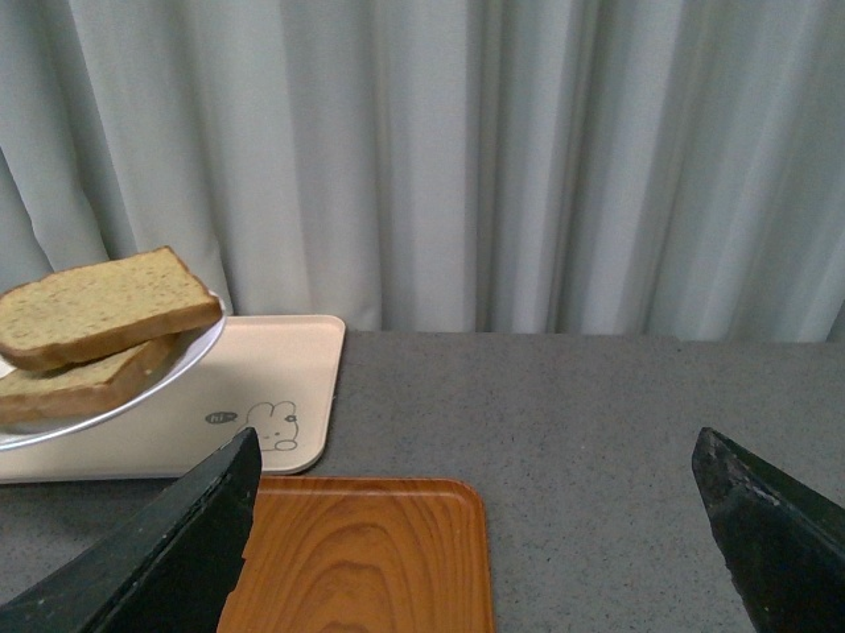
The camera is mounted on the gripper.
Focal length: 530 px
the plate at pixel (194, 343) camera depth: 385 millimetres
the orange tray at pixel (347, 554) lateral offset from jaws: left: 65 millimetres
hand lateral shift for the plate at pixel (194, 343): left: 177 millimetres
TCP to the orange tray along tool axis: 179 millimetres
